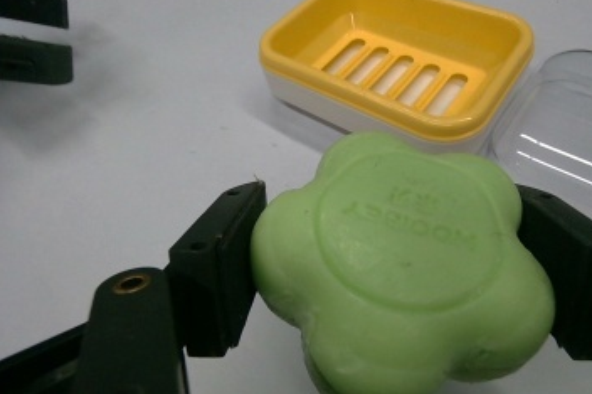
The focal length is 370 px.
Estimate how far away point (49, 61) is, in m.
0.207
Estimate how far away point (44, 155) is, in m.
0.218
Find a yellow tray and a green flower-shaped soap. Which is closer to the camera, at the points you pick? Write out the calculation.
Yellow tray: at (414, 58), depth ≈ 21.8 cm
Green flower-shaped soap: at (396, 270), depth ≈ 5.9 cm
Compare the depths: 5.9 < 21.8
Closer to the camera: green flower-shaped soap
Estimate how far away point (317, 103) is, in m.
0.189
